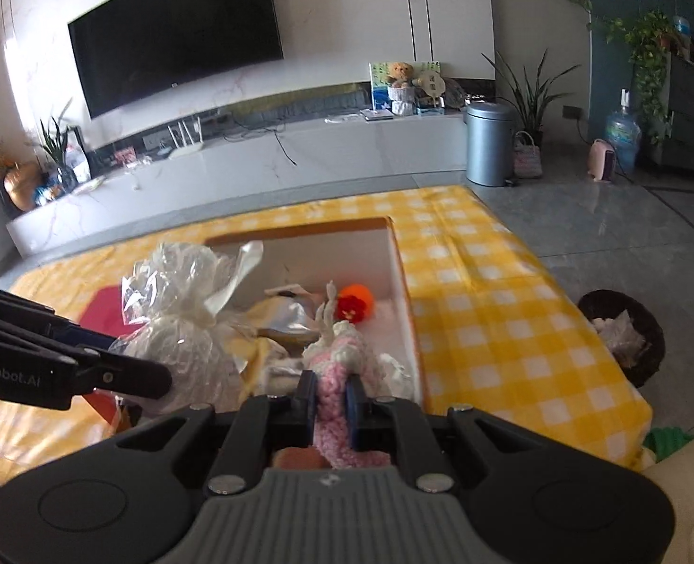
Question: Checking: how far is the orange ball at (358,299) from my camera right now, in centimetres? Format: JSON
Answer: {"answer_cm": 38.0}

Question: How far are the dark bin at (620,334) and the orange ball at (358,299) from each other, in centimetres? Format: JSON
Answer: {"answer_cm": 59.0}

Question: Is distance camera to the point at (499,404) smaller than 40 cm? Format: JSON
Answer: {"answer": true}

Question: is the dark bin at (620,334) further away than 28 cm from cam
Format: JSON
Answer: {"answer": true}

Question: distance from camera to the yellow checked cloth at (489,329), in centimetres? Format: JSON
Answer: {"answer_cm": 36.6}

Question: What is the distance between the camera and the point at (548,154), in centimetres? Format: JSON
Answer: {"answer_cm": 188.0}

